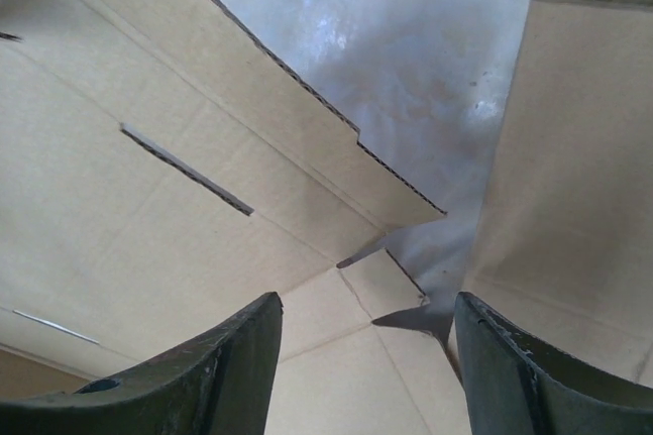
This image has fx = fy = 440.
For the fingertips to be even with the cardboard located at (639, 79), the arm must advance 26 mm.
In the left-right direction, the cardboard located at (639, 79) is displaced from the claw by 73 mm to the right.
